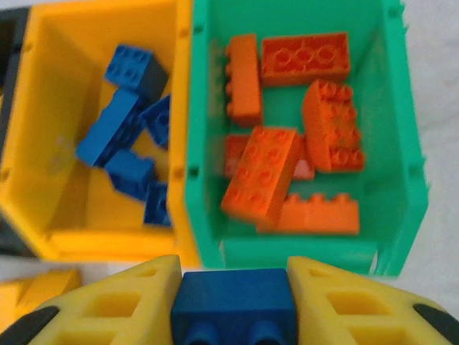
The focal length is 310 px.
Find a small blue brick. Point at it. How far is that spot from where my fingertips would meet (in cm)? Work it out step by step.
Where the fingertips would meet: at (233, 273), depth ≈ 9.3 cm
Small blue brick: at (131, 173), depth ≈ 22.4 cm
Ahead = object depth - fingertip depth = 22.4 - 9.3 = 13.1 cm
Right of the fingertips ≈ -7.2 cm
Down from the fingertips ≈ -2.2 cm
Total distance = sqrt(ahead^2 + right^2 + down^2) = sqrt(13.1^2 + (-7.2)^2 + (-2.2)^2) = 15.1 cm
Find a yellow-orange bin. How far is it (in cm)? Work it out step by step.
Pixel: (63, 206)
Edge pixels: (91, 0), (98, 260)
Size in the image = sqrt((98 - 91)^2 + (260 - 0)^2) = 260 px
Actual size ≈ 18.0 cm
Depth = focal length * actual size / size in the image = 310 * 18.0 / 260 = 21.5 cm
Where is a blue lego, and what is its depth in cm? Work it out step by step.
Pixel: (134, 68)
Edge pixels: (113, 56), (164, 85)
Size in the image = sqrt((164 - 113)^2 + (85 - 56)^2) = 59 px
Actual size ≈ 4.5 cm
Depth = focal length * actual size / size in the image = 310 * 4.5 / 59 = 23.6 cm
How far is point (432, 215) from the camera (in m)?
0.21
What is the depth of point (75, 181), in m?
0.25
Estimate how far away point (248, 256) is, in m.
0.19
